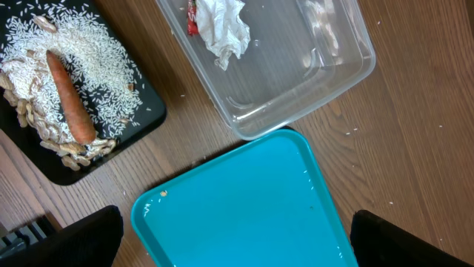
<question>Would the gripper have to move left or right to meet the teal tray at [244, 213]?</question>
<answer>Right</answer>
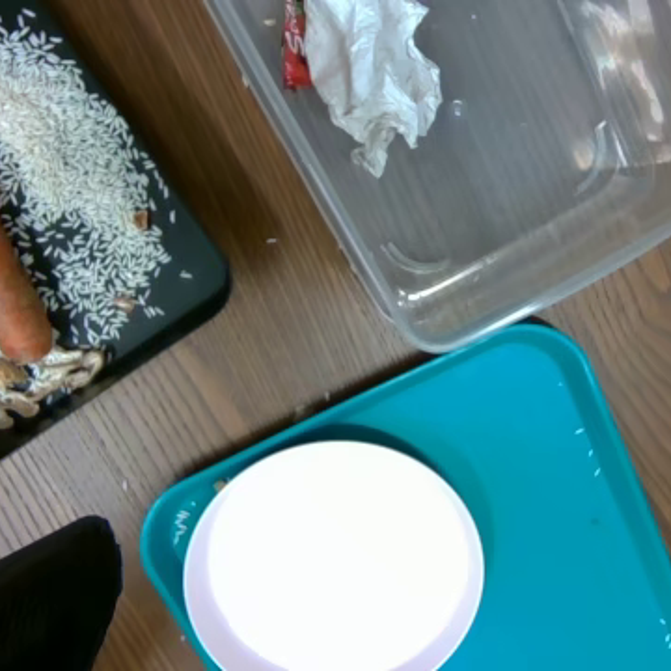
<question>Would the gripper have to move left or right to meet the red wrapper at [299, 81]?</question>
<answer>Left</answer>
